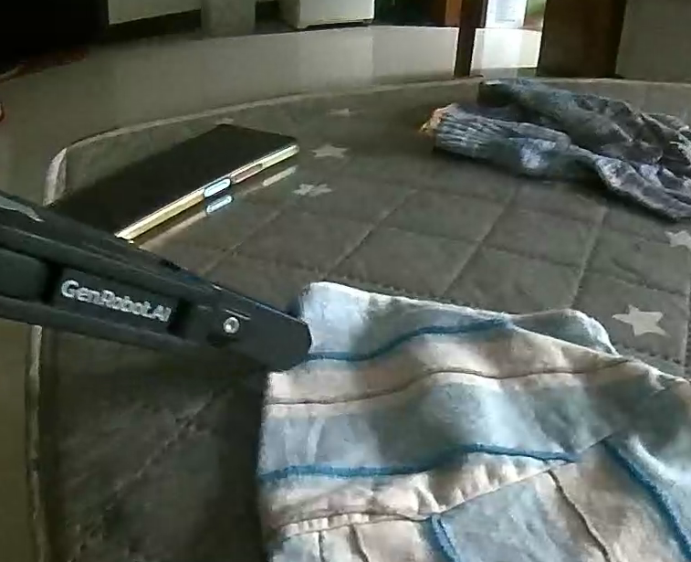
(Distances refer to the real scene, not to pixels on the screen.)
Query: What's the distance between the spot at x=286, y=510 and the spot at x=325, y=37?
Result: 4060 millimeters
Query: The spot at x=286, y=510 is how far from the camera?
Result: 193 millimeters
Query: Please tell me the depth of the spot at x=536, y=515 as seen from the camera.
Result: 185 millimeters
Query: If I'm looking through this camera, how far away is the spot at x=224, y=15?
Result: 4102 millimeters
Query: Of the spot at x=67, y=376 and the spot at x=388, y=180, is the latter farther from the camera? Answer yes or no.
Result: yes
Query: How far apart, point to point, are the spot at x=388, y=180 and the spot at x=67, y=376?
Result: 225 millimeters
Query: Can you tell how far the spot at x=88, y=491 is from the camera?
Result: 212 millimeters
